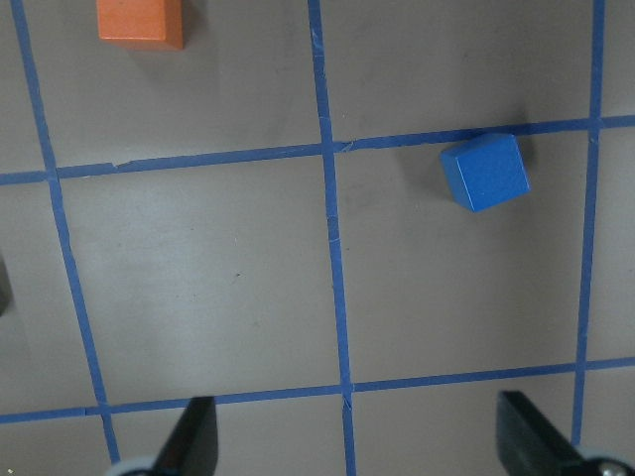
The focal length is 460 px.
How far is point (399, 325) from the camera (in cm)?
45.4
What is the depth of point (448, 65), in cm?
39.6
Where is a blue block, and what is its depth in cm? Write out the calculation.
Pixel: (486, 176)
Endpoints: (450, 184), (521, 158)
Span in pixels = sqrt((521 - 450)^2 + (184 - 158)^2) = 76 px
Real span ≈ 6.1 cm
Distance from the camera = focal length * real span / span in pixels = 460 * 6.1 / 76 = 36.9 cm
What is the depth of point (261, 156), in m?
0.412
